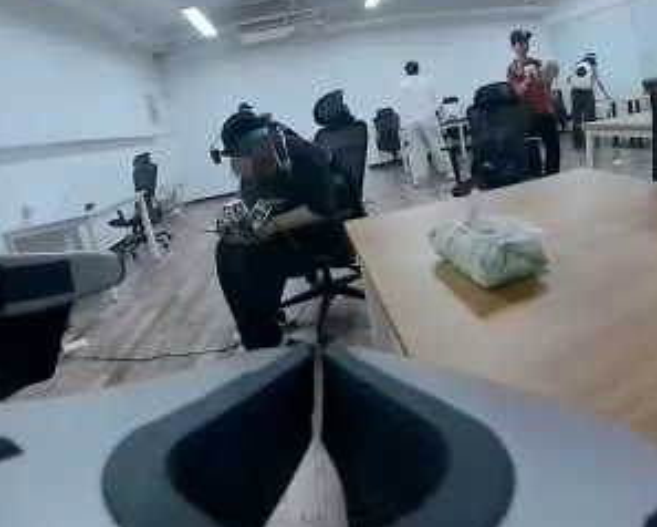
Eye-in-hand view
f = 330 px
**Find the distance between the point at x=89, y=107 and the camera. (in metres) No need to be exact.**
3.4 m

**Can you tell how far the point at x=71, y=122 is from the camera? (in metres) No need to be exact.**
3.1 m

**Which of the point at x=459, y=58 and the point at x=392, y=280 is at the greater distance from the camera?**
the point at x=459, y=58

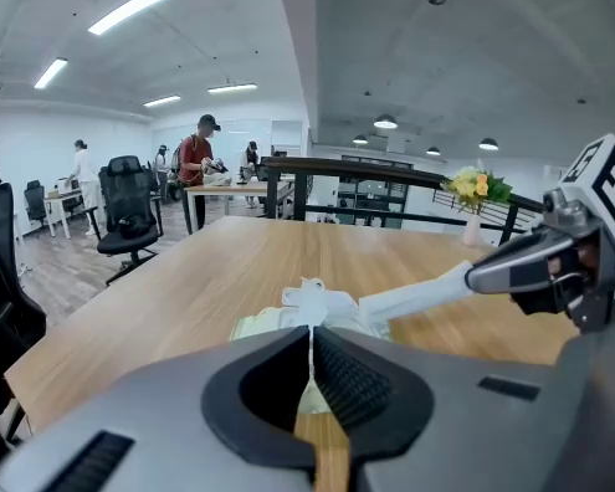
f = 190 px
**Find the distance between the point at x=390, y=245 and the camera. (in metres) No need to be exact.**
0.6 m

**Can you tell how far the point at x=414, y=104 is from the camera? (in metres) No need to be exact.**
4.0 m

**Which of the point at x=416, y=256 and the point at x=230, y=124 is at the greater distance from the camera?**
the point at x=230, y=124

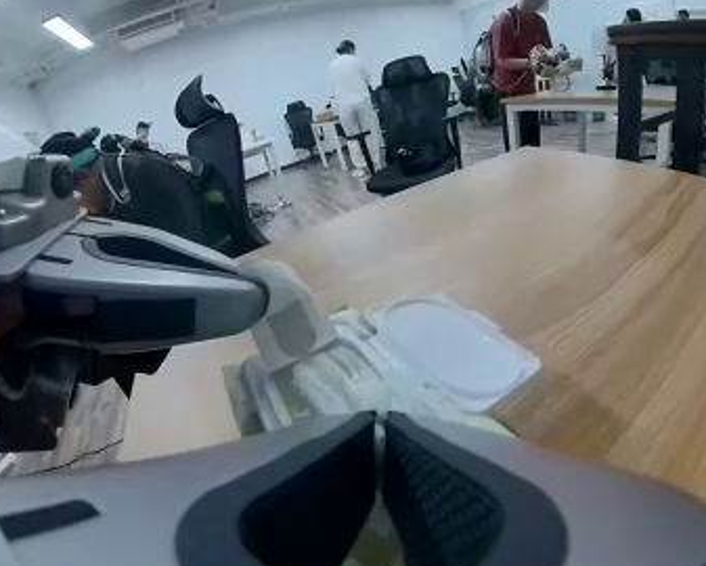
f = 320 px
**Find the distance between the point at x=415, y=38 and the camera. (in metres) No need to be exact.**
4.8 m

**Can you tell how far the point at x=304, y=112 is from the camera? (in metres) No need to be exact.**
4.8 m

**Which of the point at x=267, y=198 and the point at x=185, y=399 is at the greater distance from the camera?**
the point at x=267, y=198

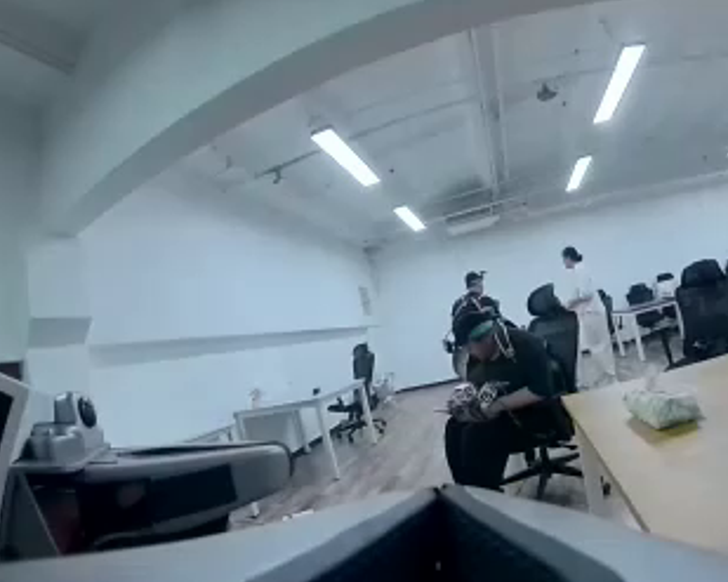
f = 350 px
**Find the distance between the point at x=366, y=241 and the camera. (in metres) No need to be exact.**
6.3 m

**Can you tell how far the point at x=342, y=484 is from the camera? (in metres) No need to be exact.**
2.8 m

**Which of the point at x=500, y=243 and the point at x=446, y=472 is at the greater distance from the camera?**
the point at x=500, y=243

